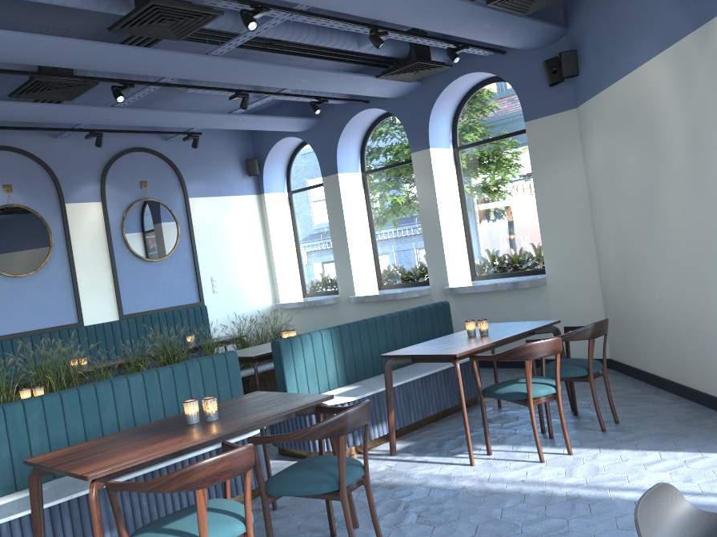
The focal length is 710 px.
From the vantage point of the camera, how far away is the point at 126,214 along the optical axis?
9216mm

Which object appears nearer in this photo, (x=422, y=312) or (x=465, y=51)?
(x=422, y=312)

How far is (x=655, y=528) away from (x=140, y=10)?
456cm

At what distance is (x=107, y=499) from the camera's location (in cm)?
391

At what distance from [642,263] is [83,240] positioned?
6.43 meters

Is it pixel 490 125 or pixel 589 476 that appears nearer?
pixel 589 476

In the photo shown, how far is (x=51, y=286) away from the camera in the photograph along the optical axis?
8.44 metres

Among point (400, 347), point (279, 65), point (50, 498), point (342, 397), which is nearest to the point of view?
point (50, 498)

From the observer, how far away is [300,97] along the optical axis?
8.30 meters

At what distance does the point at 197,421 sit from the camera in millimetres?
3678

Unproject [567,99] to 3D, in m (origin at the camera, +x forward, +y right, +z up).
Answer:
(7.34, 2.14, 1.73)

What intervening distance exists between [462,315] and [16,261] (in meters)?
5.28

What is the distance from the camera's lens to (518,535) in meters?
3.55

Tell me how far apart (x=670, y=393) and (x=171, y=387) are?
4050 millimetres

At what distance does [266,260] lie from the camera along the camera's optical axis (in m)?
10.8

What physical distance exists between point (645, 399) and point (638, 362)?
2.66 feet

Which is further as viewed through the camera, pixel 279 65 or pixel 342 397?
pixel 279 65

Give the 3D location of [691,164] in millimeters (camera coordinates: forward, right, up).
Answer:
(5154, 2384, 747)

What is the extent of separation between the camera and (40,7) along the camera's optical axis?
5783mm

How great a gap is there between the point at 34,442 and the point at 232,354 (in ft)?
4.87

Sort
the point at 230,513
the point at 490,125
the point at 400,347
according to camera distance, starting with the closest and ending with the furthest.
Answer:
the point at 230,513 → the point at 400,347 → the point at 490,125

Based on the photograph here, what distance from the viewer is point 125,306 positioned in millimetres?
9102

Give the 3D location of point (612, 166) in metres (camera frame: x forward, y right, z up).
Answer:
(6.57, 2.32, 0.93)
